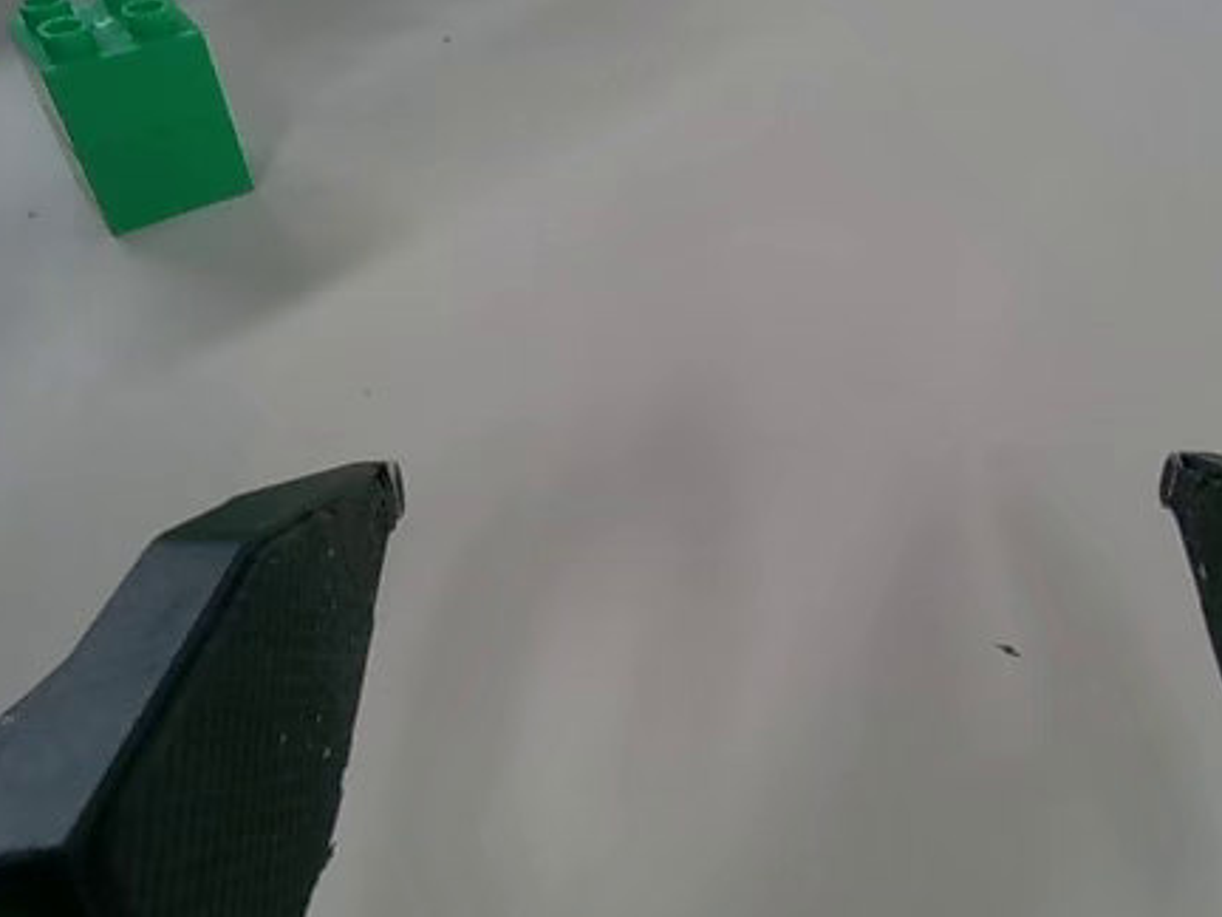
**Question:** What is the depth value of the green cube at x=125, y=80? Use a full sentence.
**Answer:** The green cube at x=125, y=80 lies at roughly 23.7 cm from the camera.

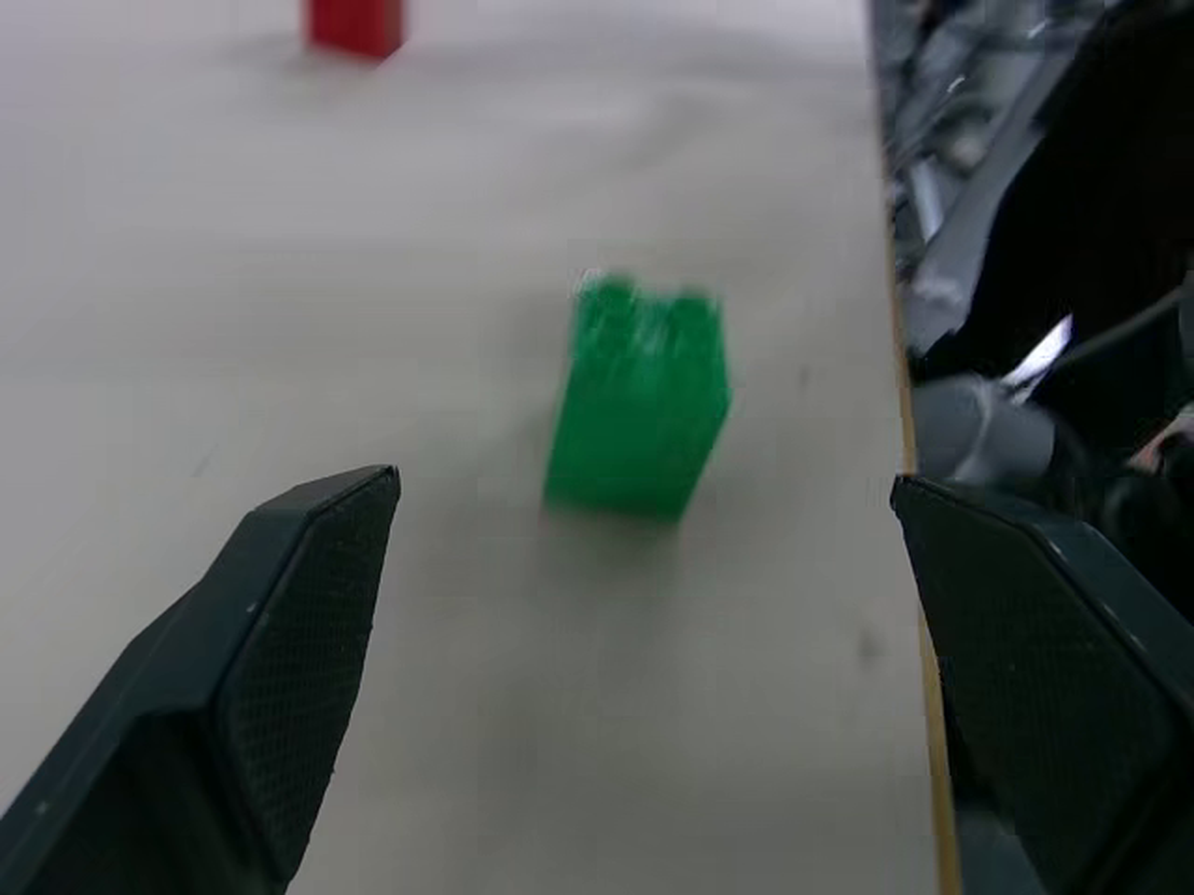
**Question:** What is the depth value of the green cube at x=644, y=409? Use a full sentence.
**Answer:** The green cube at x=644, y=409 lies at roughly 14.5 cm from the camera.

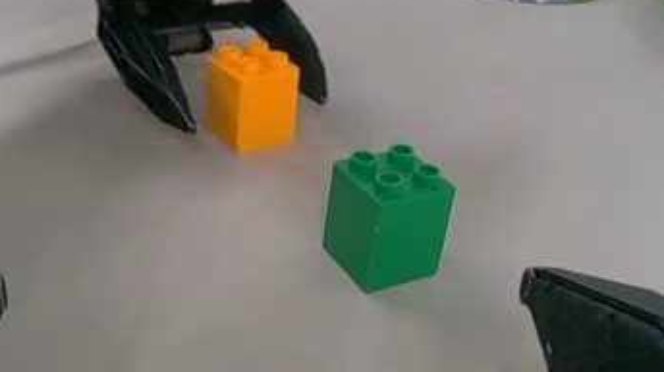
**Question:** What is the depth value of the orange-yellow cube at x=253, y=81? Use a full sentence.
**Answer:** The orange-yellow cube at x=253, y=81 lies at roughly 34.7 cm from the camera.

